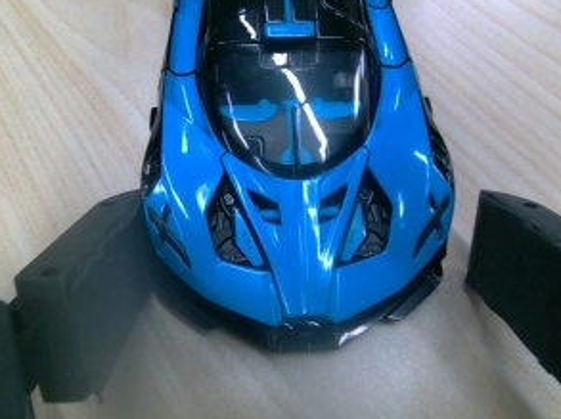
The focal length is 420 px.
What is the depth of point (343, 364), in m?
0.093
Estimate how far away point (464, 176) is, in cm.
11.7
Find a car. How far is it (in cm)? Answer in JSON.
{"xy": [299, 184], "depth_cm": 7.9}
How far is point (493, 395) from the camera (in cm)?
9.0
